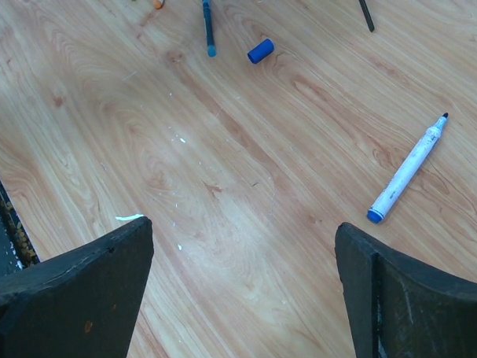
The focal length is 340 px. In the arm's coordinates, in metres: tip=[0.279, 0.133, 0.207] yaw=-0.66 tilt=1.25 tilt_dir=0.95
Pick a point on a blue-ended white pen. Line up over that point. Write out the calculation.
Blue-ended white pen: pixel (393, 190)
Where the gripper would land: (278, 276)
Error right in the image ≈ 0.113 m
Error up in the image ≈ 0.075 m
Image right, in the arm's axes = (cos(yaw), sin(yaw)) = (cos(-0.66), sin(-0.66)) = (0.790, -0.613)
Image up, in the arm's axes = (-sin(yaw), cos(yaw)) = (0.613, 0.790)
Move = error right × image right + error up × image up = 0.113 × (0.790, -0.613) + 0.075 × (0.613, 0.790) = (0.135, -0.010) m
New position = tip + move = (0.279, 0.133) + (0.135, -0.010) = (0.414, 0.123) m
Distance to move = √(0.135² + (-0.010)²) = 0.135 m
Lined up to begin with (within 0.02 m)? 0.135 ≥ 0.02, so no
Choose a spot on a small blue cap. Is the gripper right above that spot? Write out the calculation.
Small blue cap: pixel (263, 49)
Where the gripper would land: (278, 276)
Error right in the image ≈ -0.009 m
Error up in the image ≈ 0.265 m
Image right, in the arm's axes = (cos(yaw), sin(yaw)) = (cos(-0.66), sin(-0.66)) = (0.790, -0.613)
Image up, in the arm's axes = (-sin(yaw), cos(yaw)) = (0.613, 0.790)
Move = error right × image right + error up × image up = -0.009 × (0.790, -0.613) + 0.265 × (0.613, 0.790) = (0.155, 0.215) m
New position = tip + move = (0.279, 0.133) + (0.155, 0.215) = (0.434, 0.348) m
Distance to move = √(0.155² + 0.215²) = 0.265 m
Lined up (within 0.02 m)? 0.265 ≥ 0.02, so no
